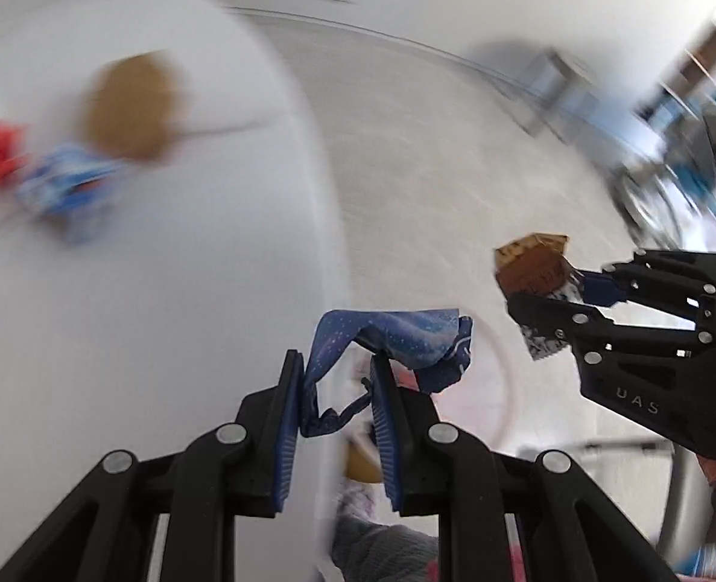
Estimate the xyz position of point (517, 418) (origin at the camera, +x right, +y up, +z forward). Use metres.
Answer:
(0.506, -0.401, 1.051)

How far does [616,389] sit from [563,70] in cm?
183.3

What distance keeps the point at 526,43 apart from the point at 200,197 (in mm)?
2060

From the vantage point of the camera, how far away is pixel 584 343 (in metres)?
0.137

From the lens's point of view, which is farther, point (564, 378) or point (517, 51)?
point (517, 51)

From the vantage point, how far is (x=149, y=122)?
214 millimetres

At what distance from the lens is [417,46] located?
5.475ft

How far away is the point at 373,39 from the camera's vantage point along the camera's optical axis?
162.4cm

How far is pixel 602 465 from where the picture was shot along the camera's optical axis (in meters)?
1.077

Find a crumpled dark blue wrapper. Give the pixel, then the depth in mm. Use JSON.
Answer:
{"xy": [389, 342], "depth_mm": 107}

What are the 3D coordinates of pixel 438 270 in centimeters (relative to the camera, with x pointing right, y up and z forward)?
(25.9, 6.4, 117.2)

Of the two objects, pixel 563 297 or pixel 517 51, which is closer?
pixel 563 297

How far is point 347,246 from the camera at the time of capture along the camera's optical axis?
44.03 inches

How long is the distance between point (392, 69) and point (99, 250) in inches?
67.85

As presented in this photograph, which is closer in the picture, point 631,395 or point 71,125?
point 631,395

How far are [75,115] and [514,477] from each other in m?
0.391

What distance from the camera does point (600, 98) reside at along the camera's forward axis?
1.715 metres

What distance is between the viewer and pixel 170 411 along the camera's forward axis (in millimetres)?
188

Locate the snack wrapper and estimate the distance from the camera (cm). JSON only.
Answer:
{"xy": [532, 260], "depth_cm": 17.7}
